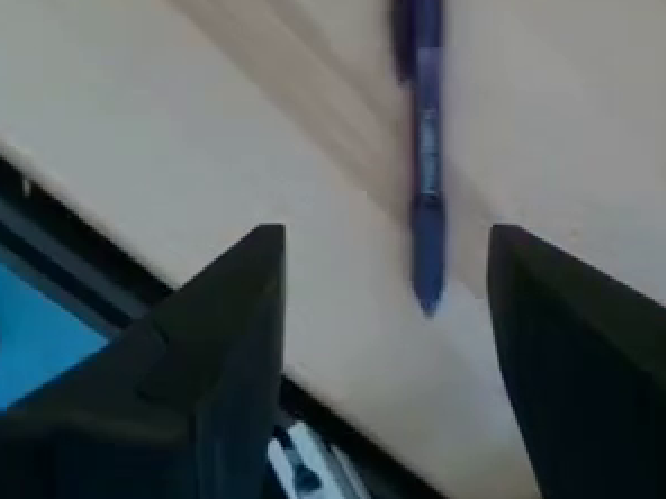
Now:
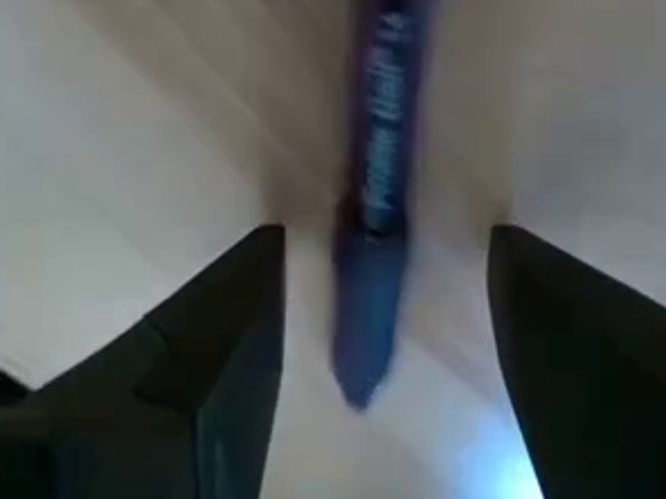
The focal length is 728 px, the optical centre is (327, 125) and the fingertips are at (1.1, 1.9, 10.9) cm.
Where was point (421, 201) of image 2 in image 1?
[449, 190]
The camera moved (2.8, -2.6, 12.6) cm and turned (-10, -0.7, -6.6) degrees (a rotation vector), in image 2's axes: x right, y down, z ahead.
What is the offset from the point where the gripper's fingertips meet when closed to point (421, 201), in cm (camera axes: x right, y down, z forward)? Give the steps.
In image 1: (449, 190)
Lens distortion: small
Corrected for the turn = (449, 190) rotated by (10, 0.7, 6.6) degrees = (457, 77)
Disparity in y = 77 - 201 = -124 px
Pixels from centre = 77 - 125 = -48 px
Depth = (focal length * move down - pixels from centre * move ahead) / disparity = (728 * (-2.6) - (-48) * 12.6) / (-124) = (-1892.8 - (-604.8)) / (-124) = -1288 / (-124) = 10.4 cm
Right of the camera = (x - centre x) * depth / focal length = (421 - 327) * 10.4 / 728 = 1.3 cm
Down from the camera = (y - centre y) * depth / focal length = (201 - 125) * 10.4 / 728 = 1.1 cm
Offset = (right, down, depth) - fingertips = (1.3, 1.1, 10.4) - (1.1, 1.9, 10.9) = (0.2, -0.8, -0.5) cm
Would the fingertips close on that exact spot? yes
